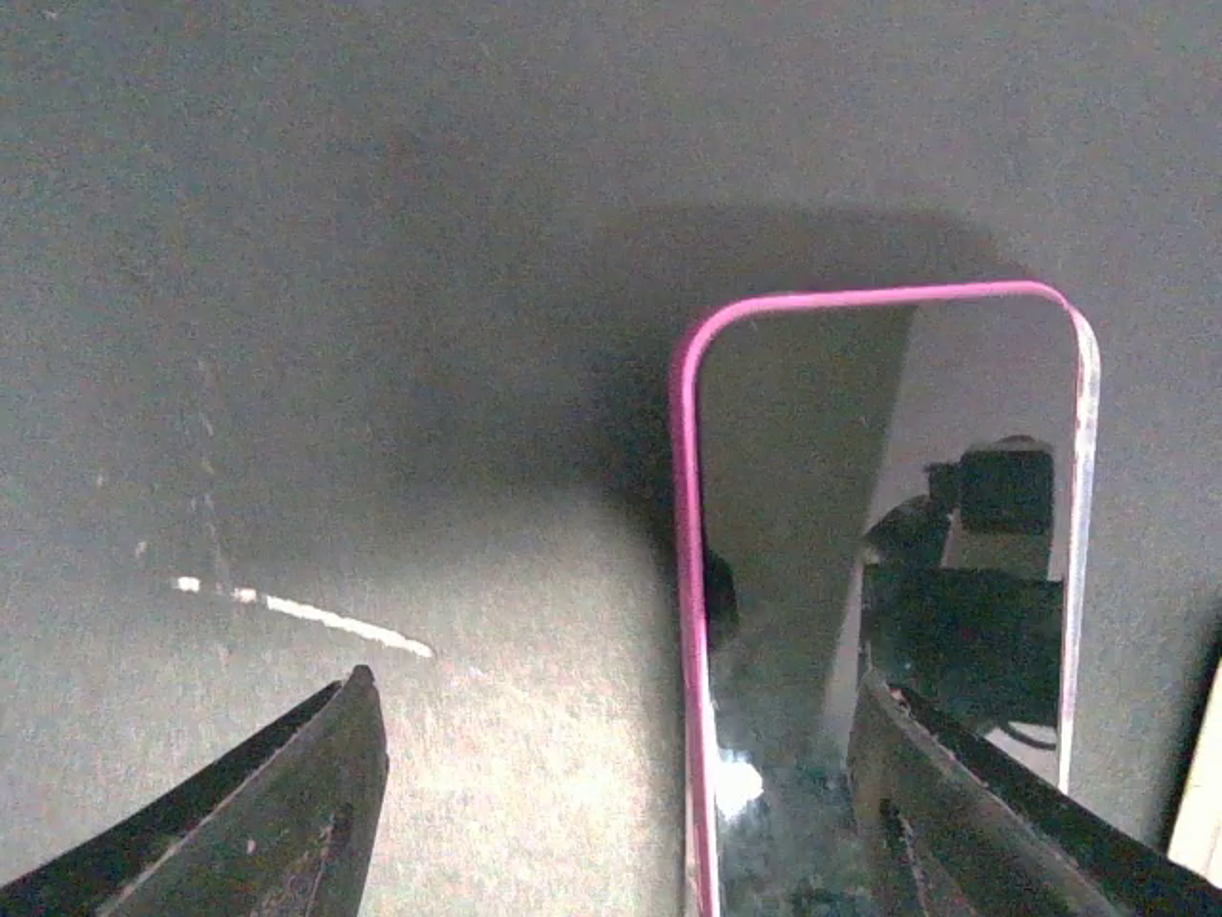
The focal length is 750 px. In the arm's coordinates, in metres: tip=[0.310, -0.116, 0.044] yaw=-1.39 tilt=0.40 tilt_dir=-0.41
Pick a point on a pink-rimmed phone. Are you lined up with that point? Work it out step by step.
Pink-rimmed phone: pixel (965, 297)
Where the gripper would land: (570, 627)
Offset right in the image: about 0.072 m
Offset up in the image: about 0.059 m
Image right, in the arm's axes = (cos(yaw), sin(yaw)) = (cos(-1.39), sin(-1.39)) = (0.180, -0.984)
Image up, in the arm's axes = (-sin(yaw), cos(yaw)) = (0.984, 0.180)
Move = offset right * image right + offset up * image up = 0.072 * (0.180, -0.984) + 0.059 * (0.984, 0.180) = (0.071, -0.060) m
Goal = tip + move = (0.310, -0.116) + (0.071, -0.060) = (0.381, -0.176) m
Distance to move = sqrt(0.071^2 + (-0.060)^2) = 0.093 m
Lined up (within 0.02 m)? 0.093 >= 0.02, so no
